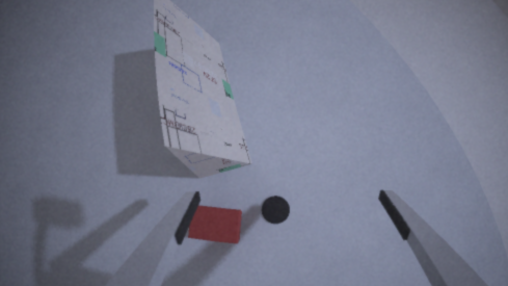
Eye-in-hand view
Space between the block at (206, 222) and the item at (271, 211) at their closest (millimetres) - 17 millimeters
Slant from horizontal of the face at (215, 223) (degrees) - 0 degrees
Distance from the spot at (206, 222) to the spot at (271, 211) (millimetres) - 61 millimeters
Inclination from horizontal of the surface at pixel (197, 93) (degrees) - 63 degrees
